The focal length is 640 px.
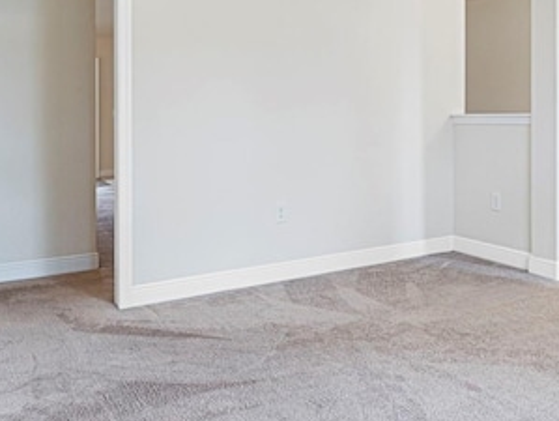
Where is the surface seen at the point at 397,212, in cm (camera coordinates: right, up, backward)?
(87, -1, -465)

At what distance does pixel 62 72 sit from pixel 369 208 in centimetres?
227

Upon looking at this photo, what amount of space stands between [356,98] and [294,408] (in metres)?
2.50

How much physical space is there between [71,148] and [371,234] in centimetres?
213

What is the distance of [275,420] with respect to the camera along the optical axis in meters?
2.36

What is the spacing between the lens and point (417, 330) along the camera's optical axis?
3.16m

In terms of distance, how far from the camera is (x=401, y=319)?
3.35m

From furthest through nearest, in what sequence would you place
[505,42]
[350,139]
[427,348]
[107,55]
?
1. [107,55]
2. [505,42]
3. [350,139]
4. [427,348]

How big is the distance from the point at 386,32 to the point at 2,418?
10.5 ft

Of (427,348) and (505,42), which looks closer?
(427,348)

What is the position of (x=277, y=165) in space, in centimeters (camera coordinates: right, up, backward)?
(0, 30, -417)

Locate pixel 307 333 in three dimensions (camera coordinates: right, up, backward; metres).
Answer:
(0.15, -0.58, -3.22)

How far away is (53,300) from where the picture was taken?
13.3 feet

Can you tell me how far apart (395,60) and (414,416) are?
2854mm

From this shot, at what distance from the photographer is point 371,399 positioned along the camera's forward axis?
245cm

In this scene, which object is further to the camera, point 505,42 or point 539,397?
point 505,42

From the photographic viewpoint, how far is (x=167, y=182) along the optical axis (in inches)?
152

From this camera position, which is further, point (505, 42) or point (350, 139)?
point (505, 42)

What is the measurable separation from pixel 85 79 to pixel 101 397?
2.59 m

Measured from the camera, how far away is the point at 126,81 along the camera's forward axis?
12.0 feet

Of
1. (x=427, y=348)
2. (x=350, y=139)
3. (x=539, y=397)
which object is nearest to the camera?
(x=539, y=397)

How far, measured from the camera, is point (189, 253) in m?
3.97

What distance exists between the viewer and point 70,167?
467 cm
